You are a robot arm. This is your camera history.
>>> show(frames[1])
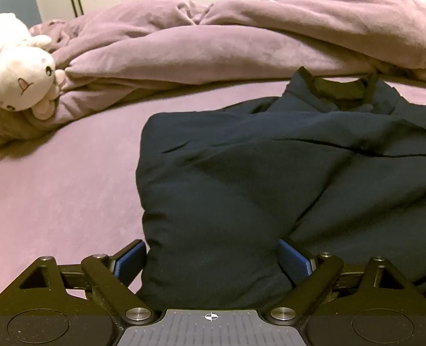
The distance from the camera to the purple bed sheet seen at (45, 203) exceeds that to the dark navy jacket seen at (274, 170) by 11.0 centimetres.
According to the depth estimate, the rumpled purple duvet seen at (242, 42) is 40.9 centimetres from the camera.
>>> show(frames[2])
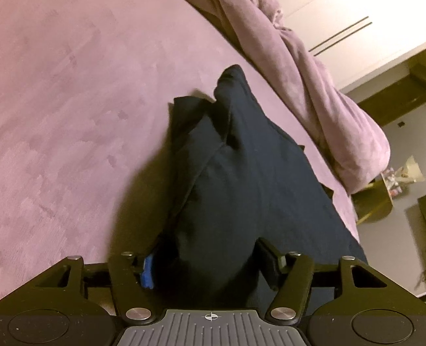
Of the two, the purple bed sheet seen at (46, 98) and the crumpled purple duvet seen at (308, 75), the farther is the crumpled purple duvet.
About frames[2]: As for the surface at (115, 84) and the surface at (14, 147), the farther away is the surface at (115, 84).
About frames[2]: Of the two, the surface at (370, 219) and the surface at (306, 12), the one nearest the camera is the surface at (306, 12).
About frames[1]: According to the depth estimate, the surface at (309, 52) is 40.5 centimetres from the camera.
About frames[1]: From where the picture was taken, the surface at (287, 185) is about 16.8 centimetres away.
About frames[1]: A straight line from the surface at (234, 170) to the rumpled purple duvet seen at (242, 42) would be 33.6 centimetres long.
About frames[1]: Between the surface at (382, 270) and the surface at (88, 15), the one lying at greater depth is the surface at (88, 15).
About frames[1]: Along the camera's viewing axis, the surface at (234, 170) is 17.9 centimetres out.
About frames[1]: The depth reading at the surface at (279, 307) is 6.3 centimetres.
